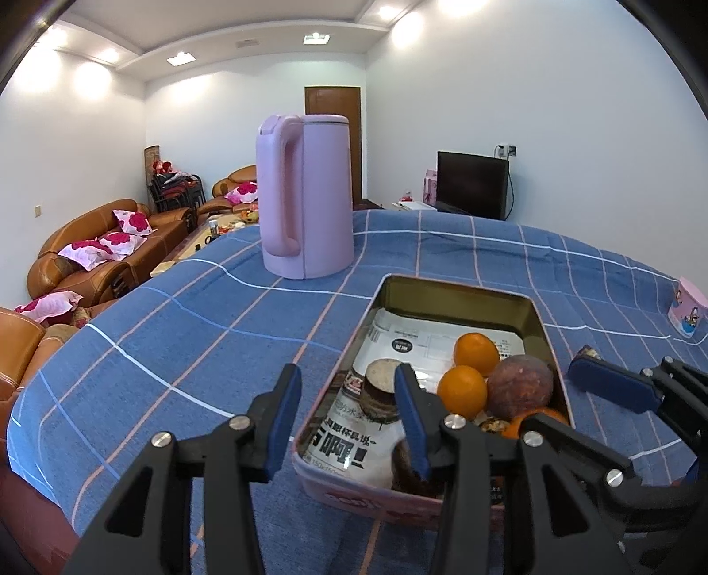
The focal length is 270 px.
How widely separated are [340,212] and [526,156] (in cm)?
158.6

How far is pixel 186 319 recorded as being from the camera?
0.837 ft

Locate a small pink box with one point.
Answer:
(690,305)

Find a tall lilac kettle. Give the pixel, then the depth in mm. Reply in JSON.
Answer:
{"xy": [310, 195], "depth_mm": 305}

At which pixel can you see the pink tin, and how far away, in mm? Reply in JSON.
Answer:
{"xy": [460, 288], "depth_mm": 240}

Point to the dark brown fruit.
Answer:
(406, 468)

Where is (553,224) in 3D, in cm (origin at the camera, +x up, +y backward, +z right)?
(43.7, -113.9, 116.0)

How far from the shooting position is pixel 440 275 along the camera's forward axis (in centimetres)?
35.6

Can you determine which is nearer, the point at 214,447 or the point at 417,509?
the point at 214,447

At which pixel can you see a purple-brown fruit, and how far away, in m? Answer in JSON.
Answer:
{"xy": [520, 387], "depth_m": 0.137}

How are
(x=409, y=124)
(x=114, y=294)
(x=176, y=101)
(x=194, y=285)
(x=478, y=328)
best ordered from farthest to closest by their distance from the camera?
(x=176, y=101), (x=409, y=124), (x=114, y=294), (x=194, y=285), (x=478, y=328)

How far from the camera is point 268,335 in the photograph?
252mm

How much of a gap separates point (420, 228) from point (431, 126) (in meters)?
2.40

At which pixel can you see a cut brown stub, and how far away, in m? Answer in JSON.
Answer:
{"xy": [383, 389], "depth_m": 0.155}

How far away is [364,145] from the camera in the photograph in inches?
151.53

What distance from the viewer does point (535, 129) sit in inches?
40.99

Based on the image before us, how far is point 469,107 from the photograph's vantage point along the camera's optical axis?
1.52m

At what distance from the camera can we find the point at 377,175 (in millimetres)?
3662

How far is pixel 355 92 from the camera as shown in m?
3.35

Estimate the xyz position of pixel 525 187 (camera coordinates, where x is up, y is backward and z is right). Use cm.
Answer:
(70.8, -128.6, 109.7)

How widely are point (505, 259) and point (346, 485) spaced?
394mm

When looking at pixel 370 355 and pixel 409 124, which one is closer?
pixel 370 355

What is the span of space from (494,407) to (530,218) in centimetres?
164.6
